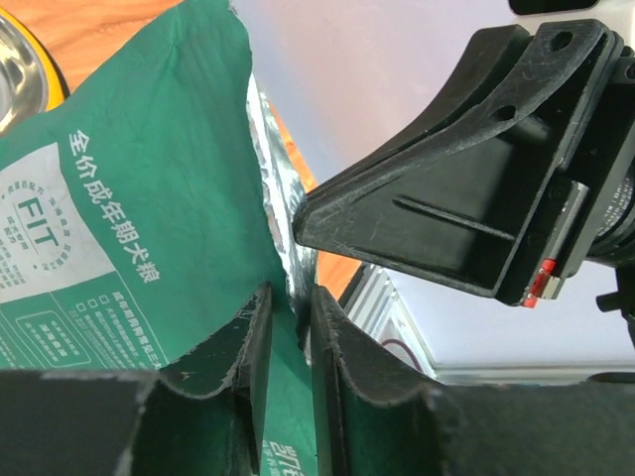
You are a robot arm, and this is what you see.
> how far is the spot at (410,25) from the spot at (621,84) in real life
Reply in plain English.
Estimated: 50.8 centimeters.
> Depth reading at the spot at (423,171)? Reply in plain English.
Depth: 14.5 centimeters.
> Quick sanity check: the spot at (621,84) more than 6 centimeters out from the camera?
yes
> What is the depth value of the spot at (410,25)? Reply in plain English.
Maybe 59.5 centimeters.
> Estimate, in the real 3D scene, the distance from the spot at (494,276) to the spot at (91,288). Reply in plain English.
Approximately 15.6 centimeters.
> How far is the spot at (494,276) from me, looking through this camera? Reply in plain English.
Maybe 16.0 centimeters.
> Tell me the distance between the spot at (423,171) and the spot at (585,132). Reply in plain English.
The distance is about 6.7 centimeters.
